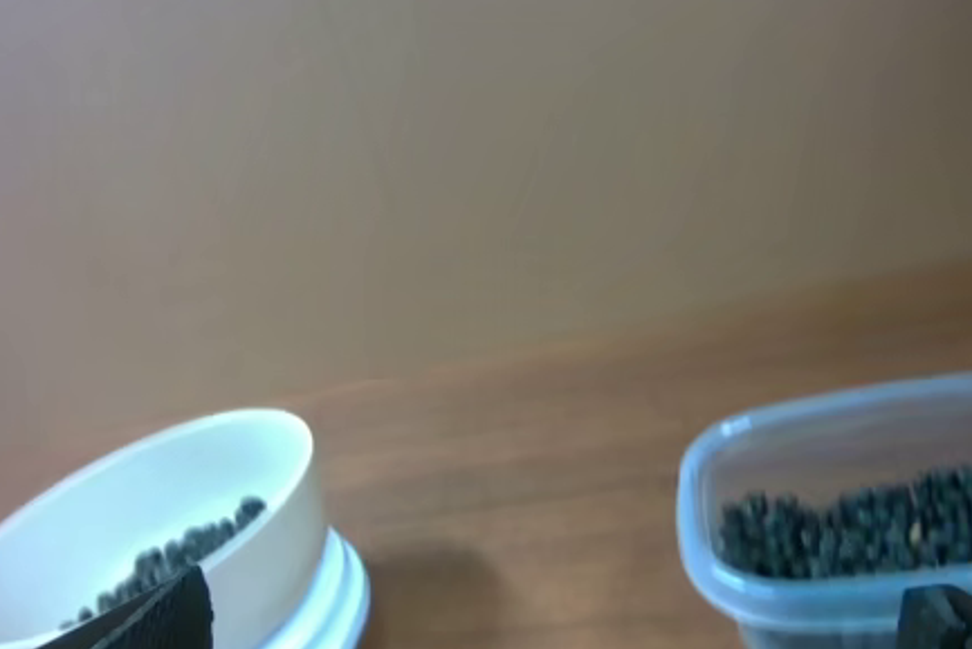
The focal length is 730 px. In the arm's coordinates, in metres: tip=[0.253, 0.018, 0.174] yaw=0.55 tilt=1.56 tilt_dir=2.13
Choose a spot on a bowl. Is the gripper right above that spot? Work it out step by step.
Bowl: pixel (820, 445)
Where the gripper would land: below the picture
Offset right in the picture: about 0.082 m
Offset up in the picture: about 0.204 m
Picture right, in the arm's axes = (cos(yaw), sin(yaw)) = (cos(0.55), sin(0.55)) = (0.853, 0.523)
Picture up, in the arm's axes = (-sin(yaw), cos(yaw)) = (-0.523, 0.853)
Move = offset right * picture right + offset up * picture up = 0.082 * (0.853, 0.523) + 0.204 * (-0.523, 0.853) = (-0.037, 0.217) m
Goal = tip + move = (0.253, 0.018) + (-0.037, 0.217) = (0.216, 0.235) m
Length of the move = sqrt((-0.037)^2 + 0.217^2) = 0.220 m
Lined up (within 0.02 m)? 0.220 >= 0.02, so no
